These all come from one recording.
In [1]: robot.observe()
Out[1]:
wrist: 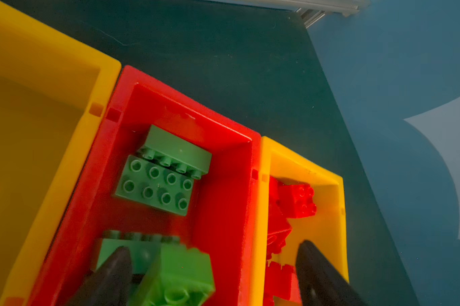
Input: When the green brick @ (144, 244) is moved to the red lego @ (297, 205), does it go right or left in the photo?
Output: Right.
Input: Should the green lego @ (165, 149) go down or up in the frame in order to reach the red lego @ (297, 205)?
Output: Down.
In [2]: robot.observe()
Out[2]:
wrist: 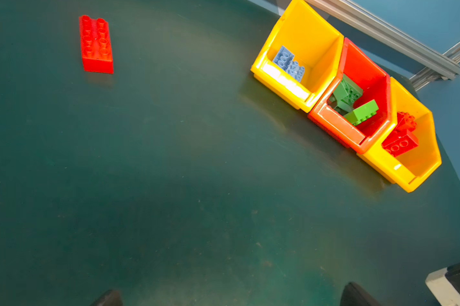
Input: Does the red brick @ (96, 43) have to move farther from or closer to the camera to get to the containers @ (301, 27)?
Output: Farther.
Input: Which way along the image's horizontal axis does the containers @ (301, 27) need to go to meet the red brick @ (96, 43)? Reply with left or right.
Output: Left.
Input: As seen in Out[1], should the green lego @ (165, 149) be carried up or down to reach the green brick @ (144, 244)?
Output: Down.
